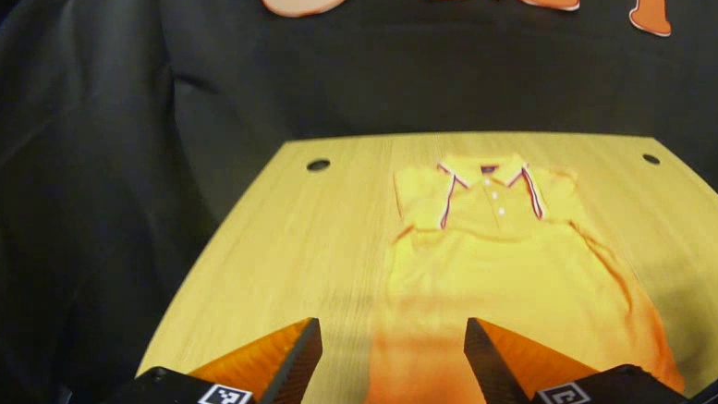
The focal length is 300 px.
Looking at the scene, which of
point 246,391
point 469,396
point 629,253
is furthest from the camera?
point 629,253

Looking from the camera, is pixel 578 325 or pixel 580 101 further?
pixel 580 101

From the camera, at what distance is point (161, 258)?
69.4 centimetres

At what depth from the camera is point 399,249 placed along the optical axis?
405mm

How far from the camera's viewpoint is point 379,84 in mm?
674

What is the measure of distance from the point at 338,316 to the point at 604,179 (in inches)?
23.00

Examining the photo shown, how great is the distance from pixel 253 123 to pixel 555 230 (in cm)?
80.5

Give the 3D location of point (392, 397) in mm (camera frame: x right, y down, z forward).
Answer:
(26, 216, 226)

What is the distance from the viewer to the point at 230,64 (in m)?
0.678

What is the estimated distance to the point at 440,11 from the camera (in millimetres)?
514

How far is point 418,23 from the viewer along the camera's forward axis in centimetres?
54.7

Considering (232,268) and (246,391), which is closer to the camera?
(246,391)

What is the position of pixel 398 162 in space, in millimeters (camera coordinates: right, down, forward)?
(88, -101, 647)

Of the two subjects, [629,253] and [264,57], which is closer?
[629,253]

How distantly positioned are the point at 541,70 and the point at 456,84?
22.5 centimetres

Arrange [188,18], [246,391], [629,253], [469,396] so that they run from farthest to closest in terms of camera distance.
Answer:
[188,18]
[629,253]
[469,396]
[246,391]

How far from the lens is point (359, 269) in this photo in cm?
38.8

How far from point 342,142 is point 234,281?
0.522 m

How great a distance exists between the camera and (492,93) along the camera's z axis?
0.625 metres

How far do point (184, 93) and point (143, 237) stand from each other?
18.08 inches

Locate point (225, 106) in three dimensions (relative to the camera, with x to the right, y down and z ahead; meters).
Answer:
(-0.392, -0.306, 0.750)

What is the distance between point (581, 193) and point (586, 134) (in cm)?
35.5

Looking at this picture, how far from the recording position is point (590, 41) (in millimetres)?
440
